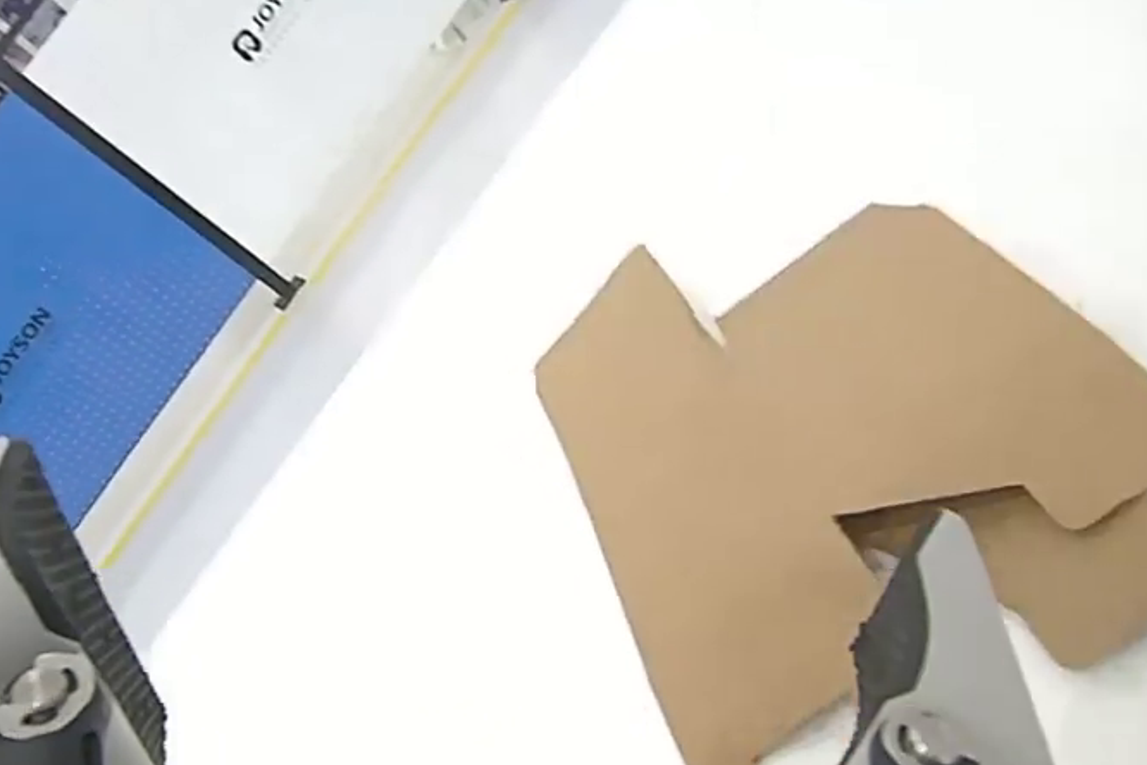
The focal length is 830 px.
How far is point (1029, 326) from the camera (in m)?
0.225
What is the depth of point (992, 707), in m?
0.093
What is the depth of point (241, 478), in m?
2.380
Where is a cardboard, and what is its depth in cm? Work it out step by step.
Position in the image: (901, 373)
Opposite edges: (617, 589), (1098, 332)
Apparent size = sqrt((1098 - 617)**2 + (589 - 332)**2) = 545 px
Actual size ~ 15.9 cm
Distance = focal length * actual size / apparent size = 830 * 15.9 / 545 = 24.2 cm
